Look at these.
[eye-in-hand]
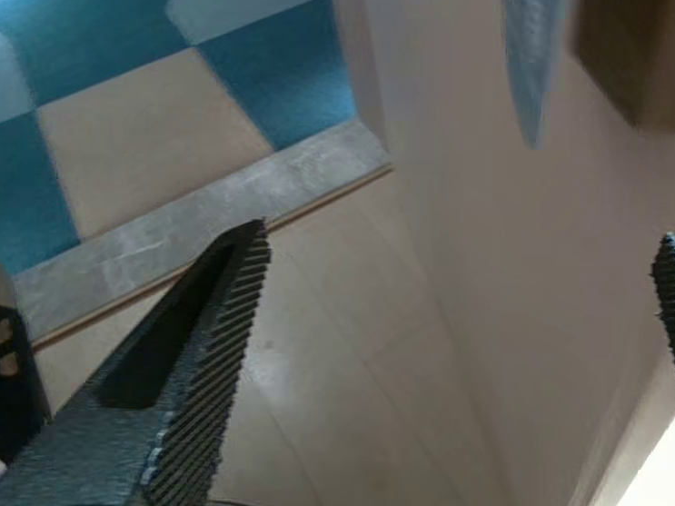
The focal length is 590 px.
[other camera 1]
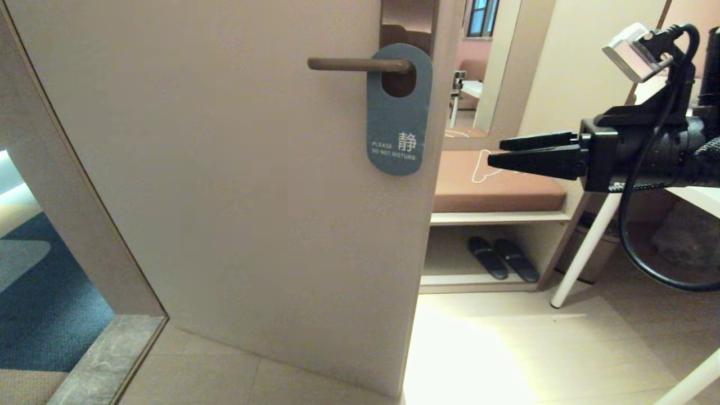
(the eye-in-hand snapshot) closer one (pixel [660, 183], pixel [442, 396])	pixel [660, 183]
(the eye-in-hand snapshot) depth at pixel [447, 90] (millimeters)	679
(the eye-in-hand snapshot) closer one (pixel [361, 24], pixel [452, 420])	pixel [452, 420]
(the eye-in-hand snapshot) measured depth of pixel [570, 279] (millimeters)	421
